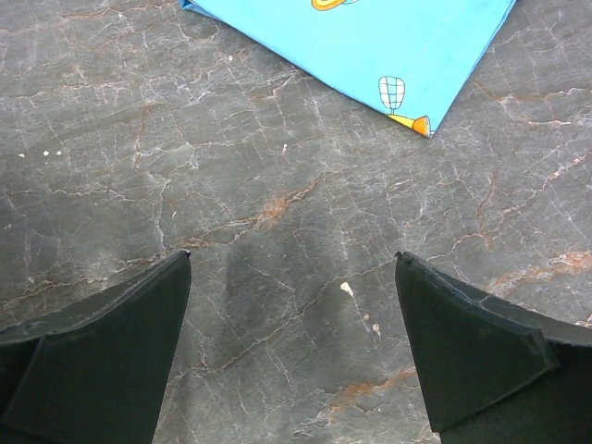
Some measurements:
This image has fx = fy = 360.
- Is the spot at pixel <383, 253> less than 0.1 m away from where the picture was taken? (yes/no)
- no
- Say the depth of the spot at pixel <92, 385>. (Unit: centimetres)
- Estimated at 7.8 cm.
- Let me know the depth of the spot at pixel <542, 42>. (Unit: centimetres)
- Its depth is about 23.3 cm.
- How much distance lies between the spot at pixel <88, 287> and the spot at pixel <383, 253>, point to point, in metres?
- The distance is about 0.153 m.
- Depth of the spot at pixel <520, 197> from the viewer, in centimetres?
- Maybe 20.1 cm.
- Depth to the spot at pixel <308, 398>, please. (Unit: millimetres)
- The depth is 169 mm.
